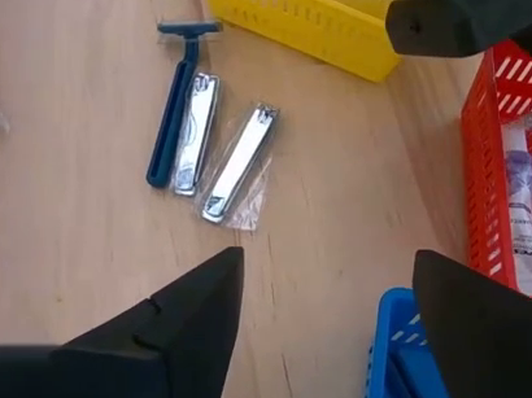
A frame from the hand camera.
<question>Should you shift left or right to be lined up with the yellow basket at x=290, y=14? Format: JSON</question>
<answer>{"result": "left"}</answer>
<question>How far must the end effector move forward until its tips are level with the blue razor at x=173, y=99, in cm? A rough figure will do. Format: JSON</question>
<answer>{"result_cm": 16}</answer>
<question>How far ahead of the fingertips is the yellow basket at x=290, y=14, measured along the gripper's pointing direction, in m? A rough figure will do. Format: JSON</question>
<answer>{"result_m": 0.18}</answer>
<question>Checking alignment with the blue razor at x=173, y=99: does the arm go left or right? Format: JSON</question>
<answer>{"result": "left"}</answer>
